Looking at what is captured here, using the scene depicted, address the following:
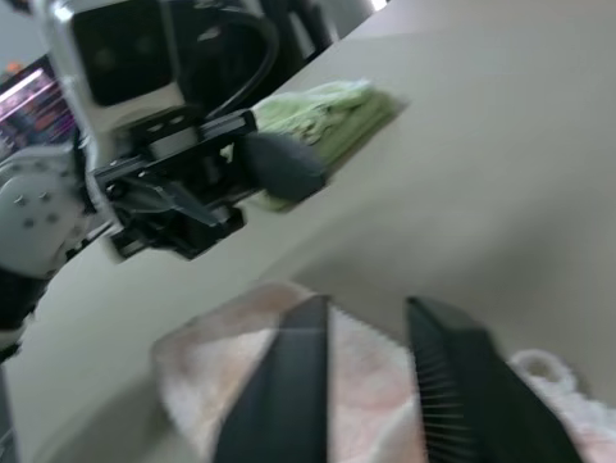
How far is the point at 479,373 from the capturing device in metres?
0.071

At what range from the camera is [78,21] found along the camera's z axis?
0.661ft

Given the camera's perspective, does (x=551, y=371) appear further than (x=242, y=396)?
Yes

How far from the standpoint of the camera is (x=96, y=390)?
375 mm

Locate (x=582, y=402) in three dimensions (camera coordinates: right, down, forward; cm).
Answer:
(11.1, 6.9, 19.8)

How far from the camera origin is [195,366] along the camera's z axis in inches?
12.32

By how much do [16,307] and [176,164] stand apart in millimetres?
156

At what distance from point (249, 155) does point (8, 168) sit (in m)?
0.145

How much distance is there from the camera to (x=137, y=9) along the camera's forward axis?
216mm

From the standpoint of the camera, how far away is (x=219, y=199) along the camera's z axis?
0.817ft

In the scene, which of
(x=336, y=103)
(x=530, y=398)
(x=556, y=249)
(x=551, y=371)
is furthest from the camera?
(x=336, y=103)

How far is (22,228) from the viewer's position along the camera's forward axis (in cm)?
28.8

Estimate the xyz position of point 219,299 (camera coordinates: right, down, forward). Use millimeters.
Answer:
(-68, 52, 387)

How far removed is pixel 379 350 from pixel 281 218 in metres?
0.195

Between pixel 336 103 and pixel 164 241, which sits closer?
pixel 164 241

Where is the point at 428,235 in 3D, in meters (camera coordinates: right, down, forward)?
(0.078, 0.003, 0.325)

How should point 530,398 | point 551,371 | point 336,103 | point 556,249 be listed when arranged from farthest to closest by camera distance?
point 336,103 → point 556,249 → point 551,371 → point 530,398

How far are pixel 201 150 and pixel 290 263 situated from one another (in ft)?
0.522

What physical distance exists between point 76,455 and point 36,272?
5.05 inches

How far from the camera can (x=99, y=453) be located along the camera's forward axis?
320 millimetres

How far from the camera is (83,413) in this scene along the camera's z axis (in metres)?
0.360

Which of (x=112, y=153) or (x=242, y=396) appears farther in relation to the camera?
(x=112, y=153)

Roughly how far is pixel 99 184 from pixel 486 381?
8.00 inches
